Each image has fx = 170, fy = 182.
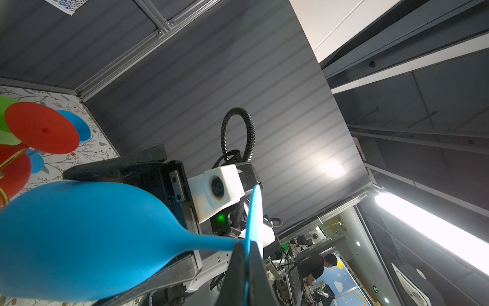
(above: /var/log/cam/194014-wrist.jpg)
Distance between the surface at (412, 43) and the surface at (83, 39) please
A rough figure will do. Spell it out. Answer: One hundred thirty inches.
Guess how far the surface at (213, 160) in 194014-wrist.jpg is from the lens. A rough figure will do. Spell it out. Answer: Thirty-two inches.
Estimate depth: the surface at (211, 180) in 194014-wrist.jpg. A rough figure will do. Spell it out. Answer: Seven inches.
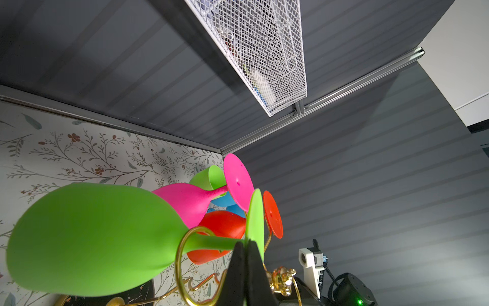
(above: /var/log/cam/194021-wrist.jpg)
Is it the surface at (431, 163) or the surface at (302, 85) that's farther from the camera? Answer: The surface at (431, 163).
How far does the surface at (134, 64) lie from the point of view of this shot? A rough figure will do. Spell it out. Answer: Fourteen inches.
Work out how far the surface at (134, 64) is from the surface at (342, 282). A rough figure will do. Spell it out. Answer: Twenty-five inches.
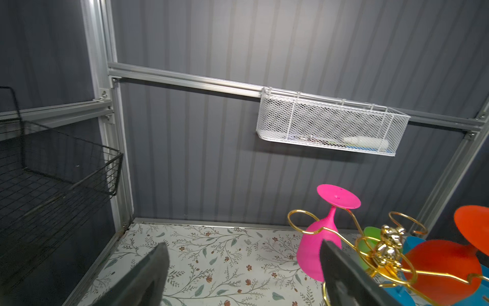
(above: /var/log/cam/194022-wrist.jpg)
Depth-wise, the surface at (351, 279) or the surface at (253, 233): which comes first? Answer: The surface at (351, 279).
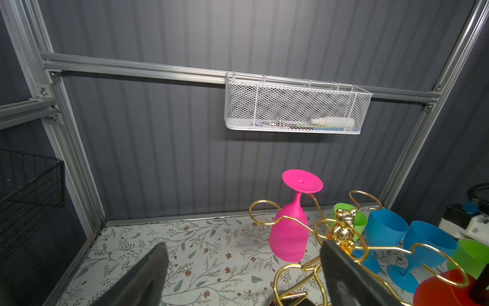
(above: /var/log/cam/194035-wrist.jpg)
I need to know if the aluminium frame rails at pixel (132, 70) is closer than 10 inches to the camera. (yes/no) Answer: No.
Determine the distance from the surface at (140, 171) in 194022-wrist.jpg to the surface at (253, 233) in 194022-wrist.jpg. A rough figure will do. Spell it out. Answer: Eighteen inches.
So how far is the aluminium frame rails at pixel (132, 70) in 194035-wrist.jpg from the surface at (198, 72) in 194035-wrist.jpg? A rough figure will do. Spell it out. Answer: Six inches.
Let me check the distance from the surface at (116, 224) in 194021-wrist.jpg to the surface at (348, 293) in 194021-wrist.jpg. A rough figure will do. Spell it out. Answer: Nineteen inches.
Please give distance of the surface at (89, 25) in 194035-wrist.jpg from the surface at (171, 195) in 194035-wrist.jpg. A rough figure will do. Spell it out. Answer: Nineteen inches.
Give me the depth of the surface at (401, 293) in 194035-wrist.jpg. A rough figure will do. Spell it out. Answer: Eighteen inches.
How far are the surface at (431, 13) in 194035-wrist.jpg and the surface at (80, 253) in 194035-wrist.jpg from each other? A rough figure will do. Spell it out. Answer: Fifty inches.
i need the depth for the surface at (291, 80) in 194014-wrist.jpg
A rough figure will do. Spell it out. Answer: Twenty-nine inches.
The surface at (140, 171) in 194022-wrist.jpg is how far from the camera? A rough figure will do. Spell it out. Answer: Twenty-three inches.
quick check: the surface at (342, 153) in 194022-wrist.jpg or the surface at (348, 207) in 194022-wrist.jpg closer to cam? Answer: The surface at (348, 207) in 194022-wrist.jpg.
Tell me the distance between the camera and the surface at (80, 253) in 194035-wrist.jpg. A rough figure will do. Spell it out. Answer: Twenty inches.
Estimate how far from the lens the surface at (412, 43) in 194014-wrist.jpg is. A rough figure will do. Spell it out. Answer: Eighty-seven inches.
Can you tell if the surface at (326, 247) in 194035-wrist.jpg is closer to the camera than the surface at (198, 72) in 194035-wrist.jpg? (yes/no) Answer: Yes.
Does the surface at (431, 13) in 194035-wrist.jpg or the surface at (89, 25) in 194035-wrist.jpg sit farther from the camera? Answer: The surface at (431, 13) in 194035-wrist.jpg.
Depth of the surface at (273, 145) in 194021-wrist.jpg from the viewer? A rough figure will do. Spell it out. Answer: Thirty-five inches.
